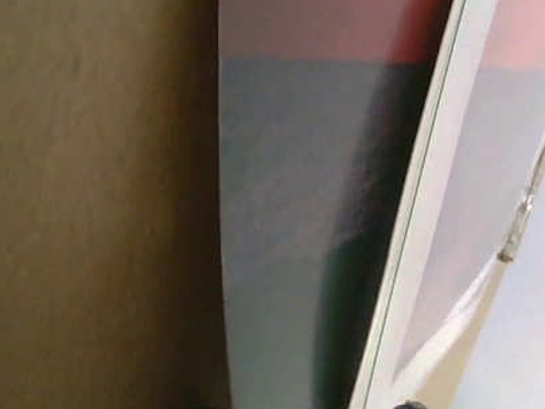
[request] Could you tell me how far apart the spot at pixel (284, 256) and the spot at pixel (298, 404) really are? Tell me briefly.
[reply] It comes to 4.3 cm.
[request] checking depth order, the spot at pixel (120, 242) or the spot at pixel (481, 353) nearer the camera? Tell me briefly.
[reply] I'd say the spot at pixel (120, 242).
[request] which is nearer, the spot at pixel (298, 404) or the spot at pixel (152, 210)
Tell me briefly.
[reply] The spot at pixel (152, 210) sits closer.
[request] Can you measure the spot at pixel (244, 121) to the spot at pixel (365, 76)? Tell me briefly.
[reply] Straight line: 3.5 cm.
